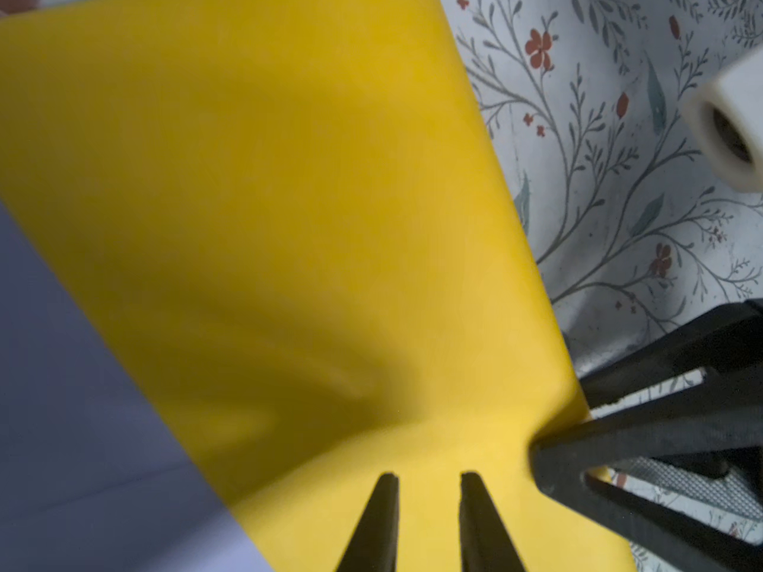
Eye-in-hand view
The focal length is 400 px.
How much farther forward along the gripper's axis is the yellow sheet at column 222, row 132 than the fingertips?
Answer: 2.9cm
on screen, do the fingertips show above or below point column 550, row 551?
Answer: above
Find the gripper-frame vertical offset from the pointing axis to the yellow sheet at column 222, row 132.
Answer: up 7.3cm
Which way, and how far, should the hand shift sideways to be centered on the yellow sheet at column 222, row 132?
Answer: left 4.5cm
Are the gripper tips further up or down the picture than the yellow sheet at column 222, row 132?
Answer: down
